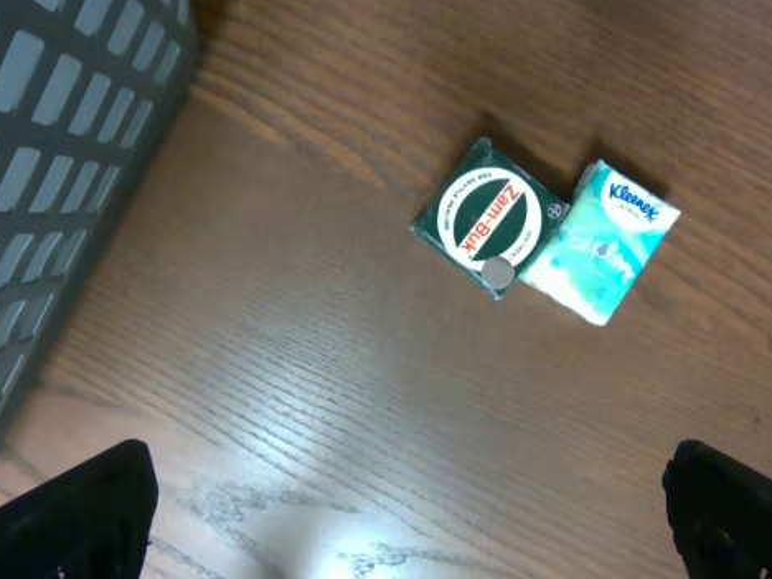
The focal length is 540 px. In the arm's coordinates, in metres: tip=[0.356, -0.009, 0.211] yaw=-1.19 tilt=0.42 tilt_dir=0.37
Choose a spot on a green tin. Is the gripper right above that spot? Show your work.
Green tin: at (489, 220)
Where the gripper would land: (399, 328)
Offset right in the picture ≈ 0.046 m
Offset up in the picture ≈ 0.061 m
Picture right, in the arm's axes = (cos(yaw), sin(yaw)) = (cos(-1.19), sin(-1.19)) = (0.372, -0.928)
Picture up, in the arm's axes = (-sin(yaw), cos(yaw)) = (0.928, 0.372)
Move = offset right × picture right + offset up × picture up = 0.046 × (0.372, -0.928) + 0.061 × (0.928, 0.372) = (0.074, -0.020) m
New position = tip + move = (0.356, -0.009) + (0.074, -0.020) = (0.430, -0.029) m
Length of the move = √(0.074² + (-0.020)²) = 0.077 m
Lined up (within 0.02 m)? 0.077 ≥ 0.02, so no
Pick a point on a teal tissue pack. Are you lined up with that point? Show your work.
Teal tissue pack: at (604, 246)
Where the gripper would land: (399, 328)
Offset right in the picture ≈ 0.105 m
Offset up in the picture ≈ 0.048 m
Picture right, in the arm's axes = (cos(yaw), sin(yaw)) = (cos(-1.19), sin(-1.19)) = (0.372, -0.928)
Picture up, in the arm's axes = (-sin(yaw), cos(yaw)) = (0.928, 0.372)
Move = offset right × picture right + offset up × picture up = 0.105 × (0.372, -0.928) + 0.048 × (0.928, 0.372) = (0.084, -0.080) m
New position = tip + move = (0.356, -0.009) + (0.084, -0.080) = (0.440, -0.089) m
Length of the move = √(0.084² + (-0.080)²) = 0.116 m
Lined up (within 0.02 m)? 0.116 ≥ 0.02, so no
